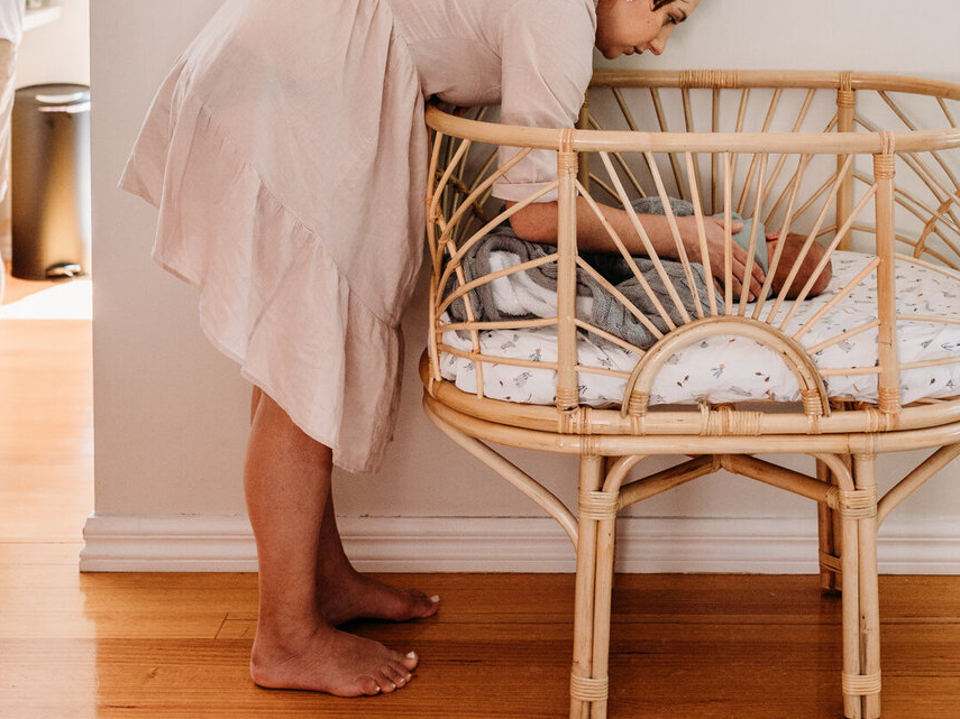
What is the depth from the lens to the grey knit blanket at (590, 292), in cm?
183.0
